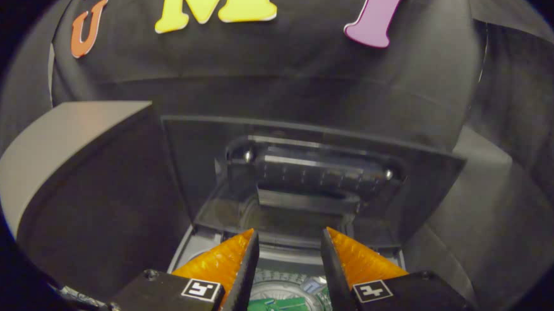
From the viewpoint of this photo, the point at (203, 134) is 20.2 cm away.
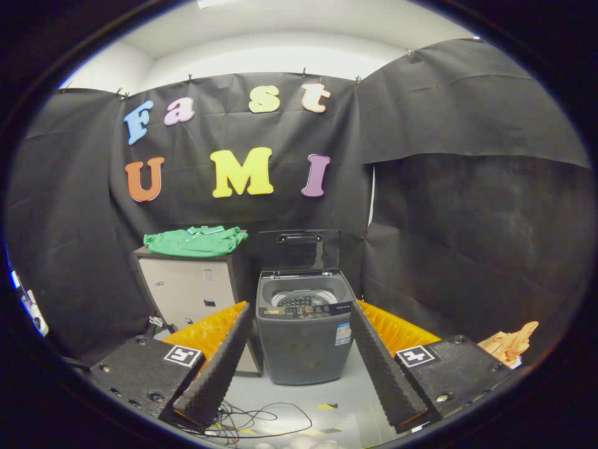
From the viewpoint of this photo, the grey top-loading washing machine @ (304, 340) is 59.6 cm away.
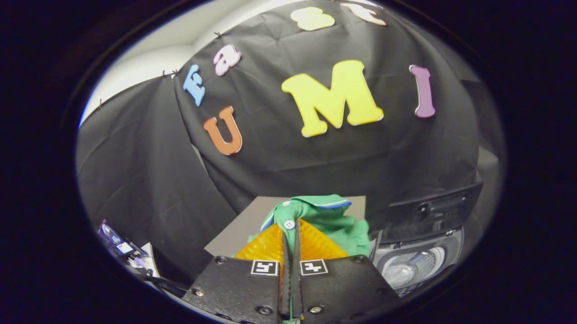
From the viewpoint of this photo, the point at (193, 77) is 60.5 cm away.
